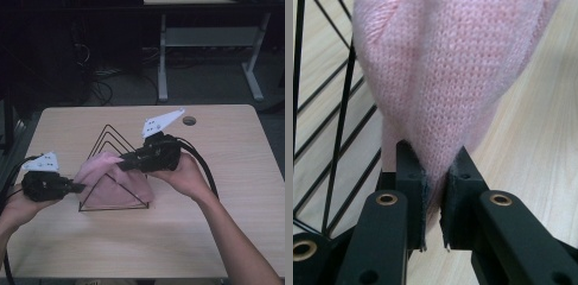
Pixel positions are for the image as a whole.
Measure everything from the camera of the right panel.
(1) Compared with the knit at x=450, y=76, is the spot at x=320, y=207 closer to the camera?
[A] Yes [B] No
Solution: [B] No
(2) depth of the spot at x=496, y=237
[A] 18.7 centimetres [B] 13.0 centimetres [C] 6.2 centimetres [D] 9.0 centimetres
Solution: [C] 6.2 centimetres
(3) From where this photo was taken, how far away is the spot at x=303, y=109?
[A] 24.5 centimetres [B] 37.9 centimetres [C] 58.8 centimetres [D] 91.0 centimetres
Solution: [A] 24.5 centimetres
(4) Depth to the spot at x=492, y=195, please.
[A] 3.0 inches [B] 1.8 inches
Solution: [A] 3.0 inches
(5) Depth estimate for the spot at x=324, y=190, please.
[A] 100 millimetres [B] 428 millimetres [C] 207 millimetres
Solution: [C] 207 millimetres
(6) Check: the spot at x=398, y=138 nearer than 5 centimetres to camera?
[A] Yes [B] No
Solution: [B] No
